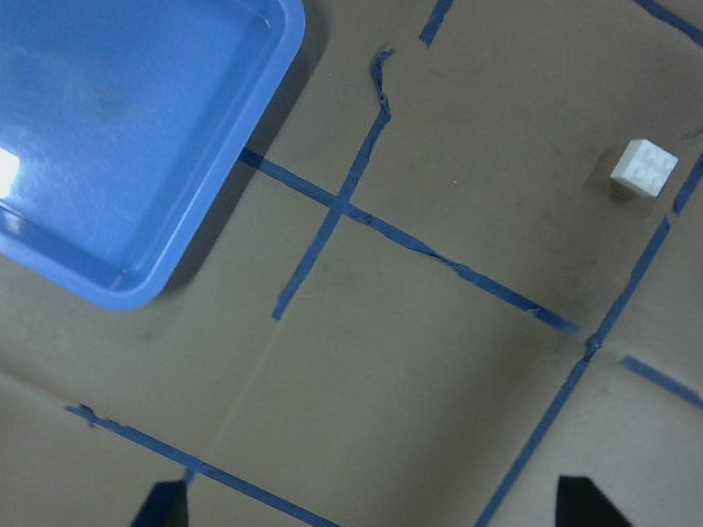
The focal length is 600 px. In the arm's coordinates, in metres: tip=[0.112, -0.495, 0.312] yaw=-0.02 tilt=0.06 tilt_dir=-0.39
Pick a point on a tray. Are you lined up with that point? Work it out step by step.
Tray: at (88, 98)
Going straight down, the gripper lands at: (318, 302)
Offset right in the image ≈ -0.165 m
Offset up in the image ≈ 0.157 m
Image right, in the arm's axes = (cos(yaw), sin(yaw)) = (cos(-0.02), sin(-0.02)) = (1.000, -0.020)
Image up, in the arm's axes = (-sin(yaw), cos(yaw)) = (0.020, 1.000)
Move = offset right · image right + offset up · image up = -0.165 · (1.000, -0.020) + 0.157 · (0.020, 1.000) = (-0.162, 0.160) m
New position = tip + move = (0.112, -0.495) + (-0.162, 0.160) = (-0.050, -0.335) m
Distance to move = √((-0.162)² + 0.160²) = 0.228 m
Lined up (within 0.02 m)? 0.228 ≥ 0.02, so no
